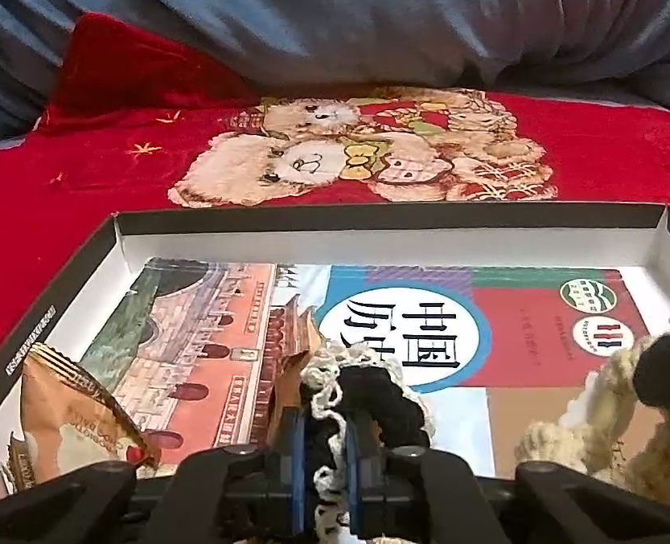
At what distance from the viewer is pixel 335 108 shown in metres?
0.597

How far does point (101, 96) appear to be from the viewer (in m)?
0.572

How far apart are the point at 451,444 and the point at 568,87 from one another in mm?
610

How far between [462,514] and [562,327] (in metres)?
0.205

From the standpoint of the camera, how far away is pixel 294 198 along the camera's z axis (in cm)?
41.0

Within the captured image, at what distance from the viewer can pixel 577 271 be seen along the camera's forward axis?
0.992ft

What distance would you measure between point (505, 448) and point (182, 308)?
0.169 metres

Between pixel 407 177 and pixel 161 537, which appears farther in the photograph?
pixel 407 177

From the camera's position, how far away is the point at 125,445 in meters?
0.195

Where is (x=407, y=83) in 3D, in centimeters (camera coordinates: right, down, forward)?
(8.0, -20.8, 63.6)

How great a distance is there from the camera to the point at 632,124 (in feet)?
1.787

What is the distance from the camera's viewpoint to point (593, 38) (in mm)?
615

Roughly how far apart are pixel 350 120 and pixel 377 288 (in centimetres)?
30.4

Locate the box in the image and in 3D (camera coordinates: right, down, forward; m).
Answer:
[74, 290], at (-0.128, 0.009, 0.276)

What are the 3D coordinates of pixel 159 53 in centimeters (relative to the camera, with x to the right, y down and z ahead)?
(-17.5, -22.0, 55.6)

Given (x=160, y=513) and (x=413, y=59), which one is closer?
(x=160, y=513)

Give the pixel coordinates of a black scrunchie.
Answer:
[371, 402]

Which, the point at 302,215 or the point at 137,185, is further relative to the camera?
the point at 137,185

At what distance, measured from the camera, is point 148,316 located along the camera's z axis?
0.287 metres
